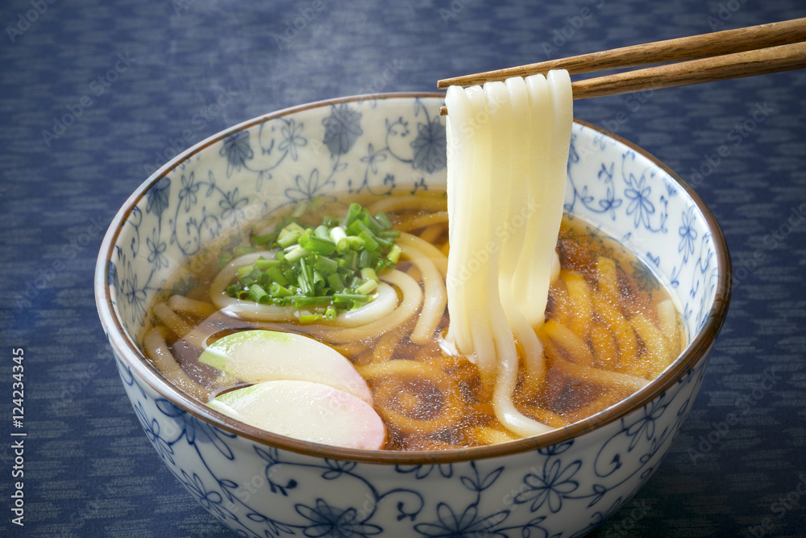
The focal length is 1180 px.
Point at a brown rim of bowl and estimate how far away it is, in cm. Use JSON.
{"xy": [399, 455], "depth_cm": 30.0}
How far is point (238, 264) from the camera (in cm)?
42.6
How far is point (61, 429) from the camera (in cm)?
41.0
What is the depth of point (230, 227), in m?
0.443
